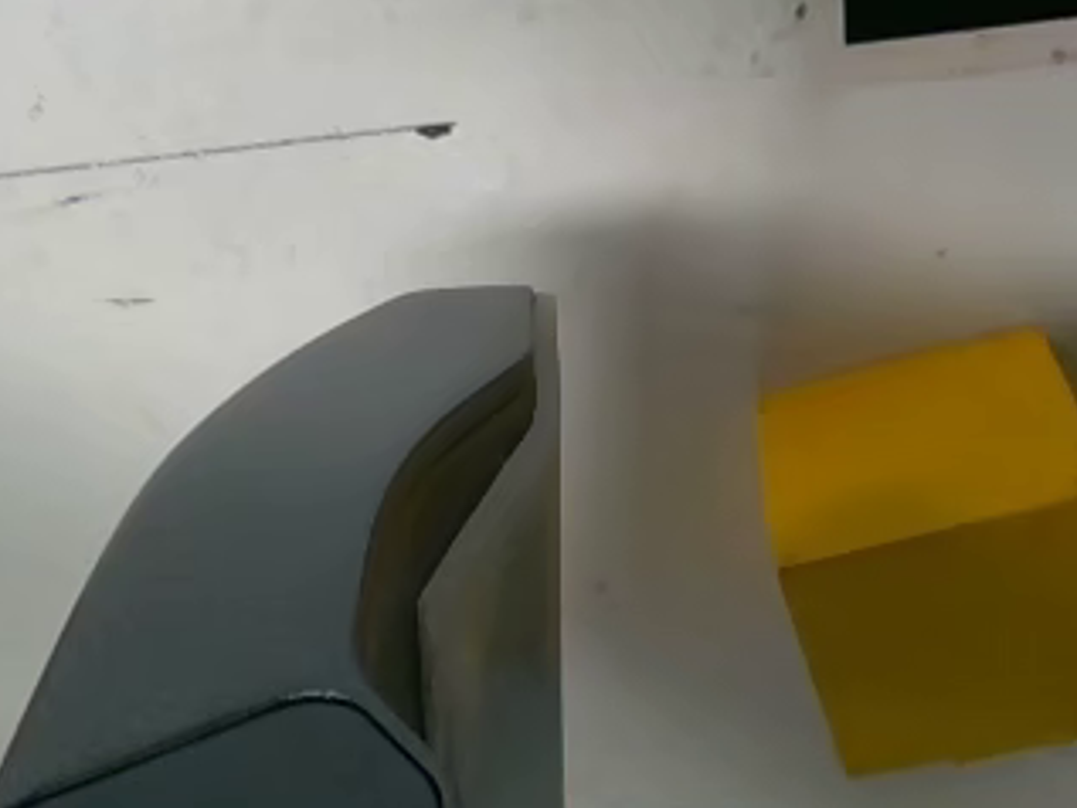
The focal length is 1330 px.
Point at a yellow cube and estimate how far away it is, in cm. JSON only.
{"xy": [946, 527], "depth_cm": 15.2}
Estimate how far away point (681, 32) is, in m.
0.164
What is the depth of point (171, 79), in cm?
17.2
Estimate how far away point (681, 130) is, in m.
0.171
